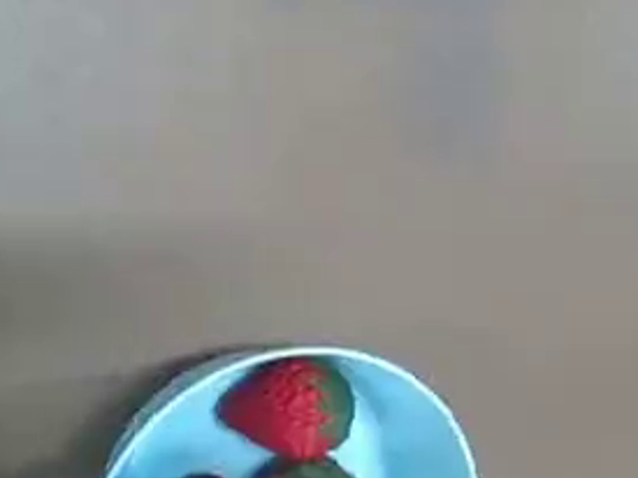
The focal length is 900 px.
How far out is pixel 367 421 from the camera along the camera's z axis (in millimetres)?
294

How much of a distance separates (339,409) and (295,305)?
0.045 meters

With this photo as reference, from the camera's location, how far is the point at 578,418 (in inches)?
13.77

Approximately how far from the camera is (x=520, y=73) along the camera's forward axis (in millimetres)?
324

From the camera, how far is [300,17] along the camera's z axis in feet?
0.944

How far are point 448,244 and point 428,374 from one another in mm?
47

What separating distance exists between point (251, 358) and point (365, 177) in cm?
8.1

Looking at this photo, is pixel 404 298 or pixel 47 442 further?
pixel 404 298

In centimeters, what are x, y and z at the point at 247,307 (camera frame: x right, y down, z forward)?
(-2.3, 2.2, 28.9)

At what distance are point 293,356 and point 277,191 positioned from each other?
0.055 meters

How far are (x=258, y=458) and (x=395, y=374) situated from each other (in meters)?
0.056

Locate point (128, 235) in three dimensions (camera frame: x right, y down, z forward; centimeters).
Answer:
(-5.7, -0.1, 27.2)

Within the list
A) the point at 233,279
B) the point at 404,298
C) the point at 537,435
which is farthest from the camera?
the point at 537,435

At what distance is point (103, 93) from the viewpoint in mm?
265

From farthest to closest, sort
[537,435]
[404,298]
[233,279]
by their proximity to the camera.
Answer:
[537,435], [404,298], [233,279]

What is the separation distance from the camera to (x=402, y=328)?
313mm

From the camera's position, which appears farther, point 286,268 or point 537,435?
point 537,435

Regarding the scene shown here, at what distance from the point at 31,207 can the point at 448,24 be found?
151 mm

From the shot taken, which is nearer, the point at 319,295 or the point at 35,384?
the point at 35,384

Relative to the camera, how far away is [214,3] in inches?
10.87

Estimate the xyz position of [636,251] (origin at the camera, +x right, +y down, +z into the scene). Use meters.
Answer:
(0.127, 0.005, 0.354)

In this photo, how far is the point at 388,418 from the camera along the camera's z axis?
0.289m

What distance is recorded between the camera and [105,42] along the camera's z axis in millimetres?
264
